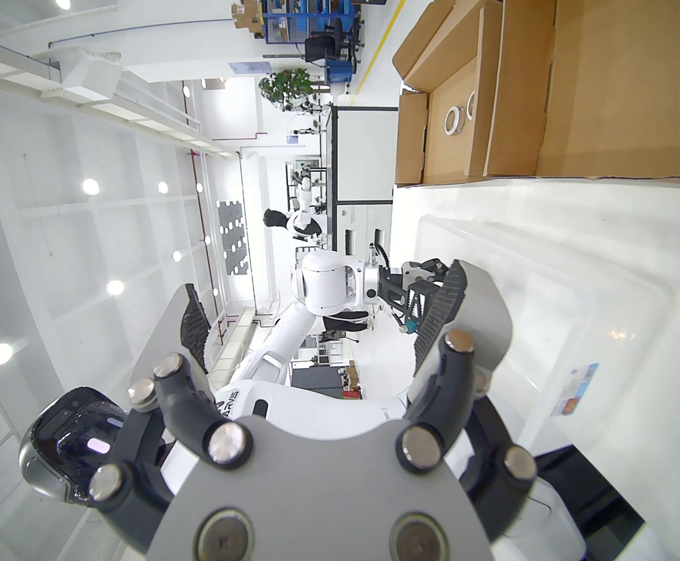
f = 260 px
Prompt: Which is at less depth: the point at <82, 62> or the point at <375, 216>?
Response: the point at <375, 216>

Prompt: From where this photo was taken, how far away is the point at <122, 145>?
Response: approx. 13.6 feet

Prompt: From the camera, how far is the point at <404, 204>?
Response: approx. 2.5 feet

